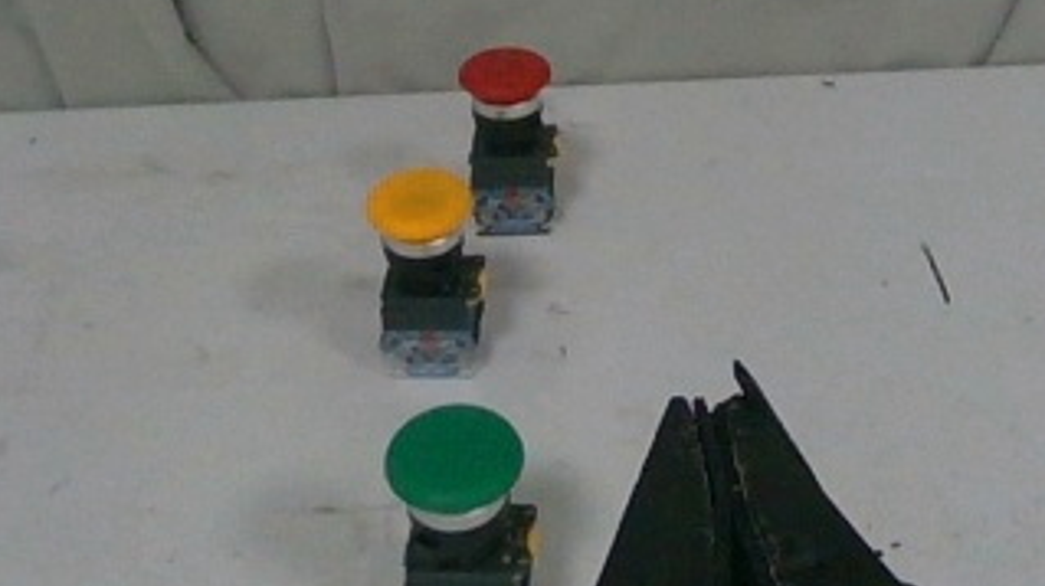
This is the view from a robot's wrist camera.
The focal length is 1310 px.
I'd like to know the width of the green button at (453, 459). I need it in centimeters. Approximately 3.7 cm.
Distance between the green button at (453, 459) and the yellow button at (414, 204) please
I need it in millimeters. approx 124 mm
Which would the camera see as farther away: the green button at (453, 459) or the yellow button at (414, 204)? The yellow button is deeper.
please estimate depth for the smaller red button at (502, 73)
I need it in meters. The smaller red button at (502, 73) sits about 0.533 m away.
